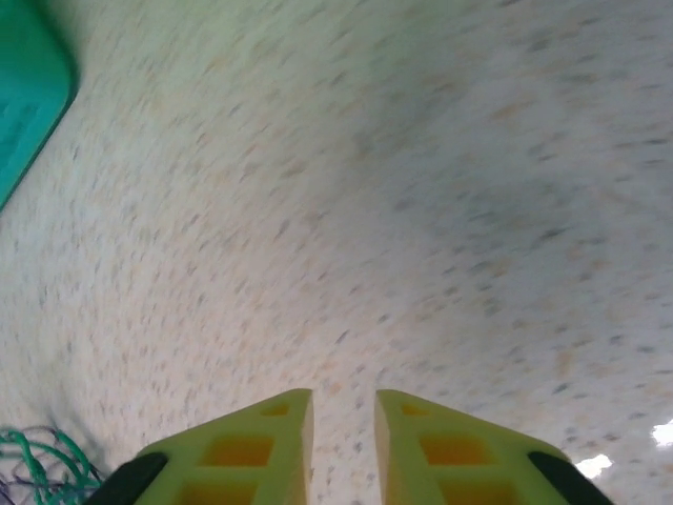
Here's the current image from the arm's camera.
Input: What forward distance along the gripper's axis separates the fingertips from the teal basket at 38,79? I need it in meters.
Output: 0.119
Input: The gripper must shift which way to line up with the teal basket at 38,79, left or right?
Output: left
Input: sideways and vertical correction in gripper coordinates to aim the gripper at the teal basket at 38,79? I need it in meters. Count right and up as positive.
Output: -0.129, 0.063
